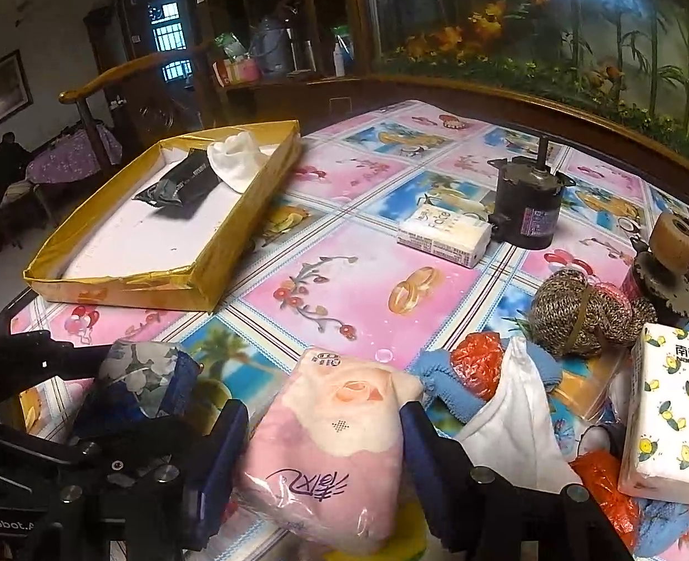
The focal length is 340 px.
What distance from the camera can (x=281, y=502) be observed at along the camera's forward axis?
0.278 feet

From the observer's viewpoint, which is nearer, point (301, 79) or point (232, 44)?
point (301, 79)

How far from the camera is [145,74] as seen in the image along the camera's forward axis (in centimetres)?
69.9

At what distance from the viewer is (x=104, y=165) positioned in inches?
28.08

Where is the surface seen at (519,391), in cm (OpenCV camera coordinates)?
(6.3, 3.7, 10.5)

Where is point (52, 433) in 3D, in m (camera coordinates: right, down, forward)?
(-0.198, 0.098, 0.150)

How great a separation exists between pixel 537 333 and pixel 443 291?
0.07m

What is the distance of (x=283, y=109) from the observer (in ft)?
5.13

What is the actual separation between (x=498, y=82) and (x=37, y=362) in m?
1.46

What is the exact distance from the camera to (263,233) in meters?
0.30

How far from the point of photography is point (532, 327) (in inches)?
6.93

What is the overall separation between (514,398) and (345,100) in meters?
1.61

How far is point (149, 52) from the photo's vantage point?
2.55 meters

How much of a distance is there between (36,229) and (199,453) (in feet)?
13.96

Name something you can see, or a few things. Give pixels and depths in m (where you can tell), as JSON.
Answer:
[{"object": "knitted ball", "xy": [582, 312], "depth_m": 0.148}, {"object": "black motor", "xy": [527, 201], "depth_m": 0.235}, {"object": "pink tissue pack", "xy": [327, 446], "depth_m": 0.102}, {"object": "small tissue pack", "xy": [443, 237], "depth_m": 0.245}, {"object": "lemon-print tissue pack", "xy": [679, 412]}]

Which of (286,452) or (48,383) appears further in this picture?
(48,383)

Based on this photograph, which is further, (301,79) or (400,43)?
(301,79)

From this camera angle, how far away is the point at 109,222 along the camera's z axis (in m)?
0.35
